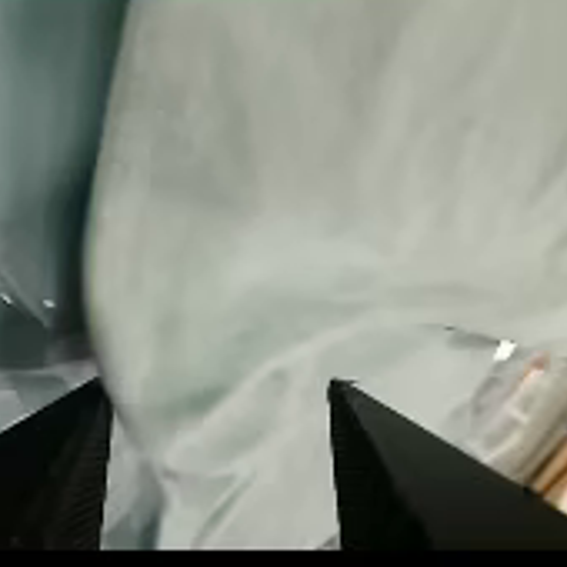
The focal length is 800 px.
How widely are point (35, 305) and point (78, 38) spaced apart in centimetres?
5.6

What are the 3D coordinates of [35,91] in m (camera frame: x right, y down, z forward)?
(-0.041, -0.031, 0.129)

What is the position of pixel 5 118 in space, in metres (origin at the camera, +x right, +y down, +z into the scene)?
(-0.045, -0.027, 0.128)

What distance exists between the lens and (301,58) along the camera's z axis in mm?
169

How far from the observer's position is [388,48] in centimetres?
18.8

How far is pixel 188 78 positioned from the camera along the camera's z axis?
15.0 cm

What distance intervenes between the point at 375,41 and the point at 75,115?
0.255 ft

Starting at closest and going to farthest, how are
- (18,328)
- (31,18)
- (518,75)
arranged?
(31,18) → (18,328) → (518,75)

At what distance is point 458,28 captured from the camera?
0.204 m

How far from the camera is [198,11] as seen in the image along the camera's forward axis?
0.142 meters

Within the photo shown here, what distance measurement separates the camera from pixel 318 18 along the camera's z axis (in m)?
0.166

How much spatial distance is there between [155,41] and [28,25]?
2.5 cm

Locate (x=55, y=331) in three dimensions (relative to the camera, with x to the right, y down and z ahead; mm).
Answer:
(-49, 10, 168)

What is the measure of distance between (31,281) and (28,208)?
0.018 m

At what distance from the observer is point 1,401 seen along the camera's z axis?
0.170 metres

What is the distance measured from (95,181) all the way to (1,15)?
0.039m

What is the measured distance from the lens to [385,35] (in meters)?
0.184

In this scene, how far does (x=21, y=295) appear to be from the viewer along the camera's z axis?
15.5 cm

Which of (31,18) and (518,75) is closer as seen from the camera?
(31,18)

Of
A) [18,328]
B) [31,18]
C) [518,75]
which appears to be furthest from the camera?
[518,75]

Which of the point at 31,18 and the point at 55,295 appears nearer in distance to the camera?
the point at 31,18

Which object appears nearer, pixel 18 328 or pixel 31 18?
pixel 31 18

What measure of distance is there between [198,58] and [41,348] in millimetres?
69
